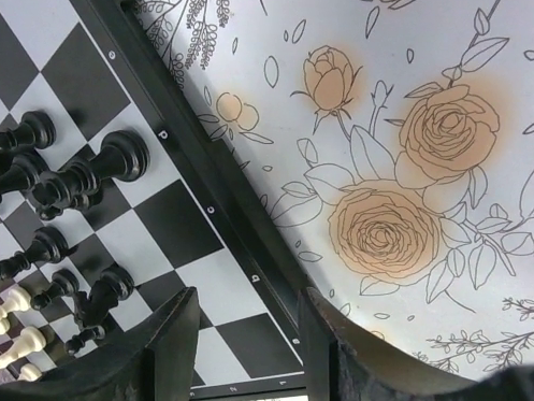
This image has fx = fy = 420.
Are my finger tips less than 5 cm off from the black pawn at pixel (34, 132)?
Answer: no
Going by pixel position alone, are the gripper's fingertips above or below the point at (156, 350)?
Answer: above
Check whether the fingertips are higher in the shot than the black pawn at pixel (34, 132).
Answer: no
